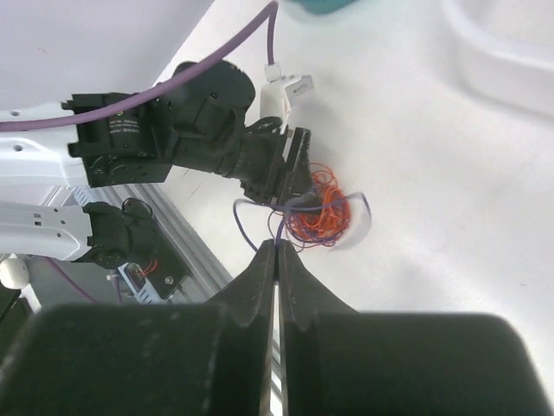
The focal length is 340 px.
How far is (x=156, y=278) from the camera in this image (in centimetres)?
56.6

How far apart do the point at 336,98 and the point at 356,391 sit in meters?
0.519

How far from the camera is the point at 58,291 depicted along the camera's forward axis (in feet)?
2.232

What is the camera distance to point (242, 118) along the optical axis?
1.048 feet

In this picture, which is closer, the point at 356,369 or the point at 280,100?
the point at 356,369

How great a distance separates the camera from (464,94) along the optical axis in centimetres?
43.9

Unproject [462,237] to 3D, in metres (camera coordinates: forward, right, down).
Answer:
(0.410, 0.220, 0.037)

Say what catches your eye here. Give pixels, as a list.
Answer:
- single thin violet strand [281, 224]

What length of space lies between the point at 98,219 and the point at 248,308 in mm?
463

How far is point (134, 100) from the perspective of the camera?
28.9 centimetres

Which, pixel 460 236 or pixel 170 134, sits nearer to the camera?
pixel 170 134

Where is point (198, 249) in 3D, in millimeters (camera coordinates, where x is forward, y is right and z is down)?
(563, -141, 71)

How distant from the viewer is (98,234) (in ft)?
1.480

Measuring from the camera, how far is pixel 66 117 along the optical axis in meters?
0.268

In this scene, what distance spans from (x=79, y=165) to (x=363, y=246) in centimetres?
34.2

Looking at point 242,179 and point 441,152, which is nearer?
point 242,179

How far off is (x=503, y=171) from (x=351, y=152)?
0.189m

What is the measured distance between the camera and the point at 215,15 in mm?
641
